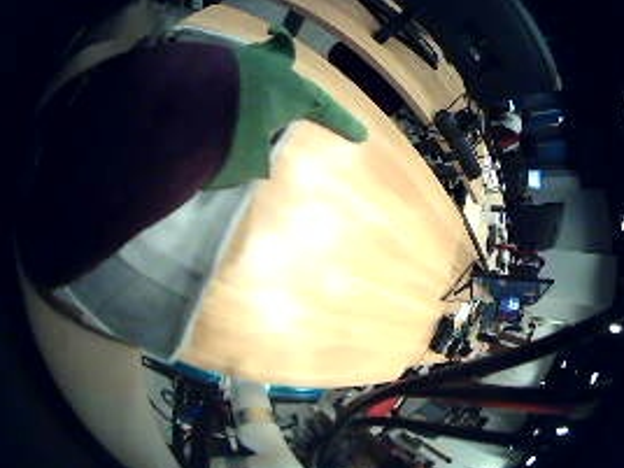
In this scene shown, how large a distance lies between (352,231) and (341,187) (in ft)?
0.335

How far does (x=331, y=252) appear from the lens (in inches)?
14.62

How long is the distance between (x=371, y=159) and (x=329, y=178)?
12.8cm

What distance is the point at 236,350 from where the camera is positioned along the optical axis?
0.318 metres

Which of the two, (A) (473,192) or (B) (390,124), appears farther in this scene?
(A) (473,192)

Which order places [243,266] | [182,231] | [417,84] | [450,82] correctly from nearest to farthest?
[182,231]
[243,266]
[417,84]
[450,82]

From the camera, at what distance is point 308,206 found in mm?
341

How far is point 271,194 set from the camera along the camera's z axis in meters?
0.313

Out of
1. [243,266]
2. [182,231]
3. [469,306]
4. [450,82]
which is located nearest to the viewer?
[182,231]

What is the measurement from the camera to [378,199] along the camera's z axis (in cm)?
40.2

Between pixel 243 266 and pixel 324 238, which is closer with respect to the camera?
pixel 243 266

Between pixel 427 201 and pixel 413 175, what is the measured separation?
0.104 meters

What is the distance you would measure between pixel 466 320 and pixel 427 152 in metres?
1.225

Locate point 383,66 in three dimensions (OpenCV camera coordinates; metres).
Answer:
(0.167, -0.418, 0.292)

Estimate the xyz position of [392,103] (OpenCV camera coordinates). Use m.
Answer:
(0.396, -0.659, 0.677)

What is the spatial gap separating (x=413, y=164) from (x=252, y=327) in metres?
0.584

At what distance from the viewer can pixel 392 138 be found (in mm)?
399

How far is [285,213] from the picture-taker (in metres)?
0.327

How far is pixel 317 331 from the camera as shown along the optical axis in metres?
0.381

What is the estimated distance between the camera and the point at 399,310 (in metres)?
0.480

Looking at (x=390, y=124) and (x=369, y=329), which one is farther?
(x=369, y=329)

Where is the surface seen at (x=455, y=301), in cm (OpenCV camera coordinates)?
(76.6, 39.7, 73.8)

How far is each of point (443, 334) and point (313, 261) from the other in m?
0.833
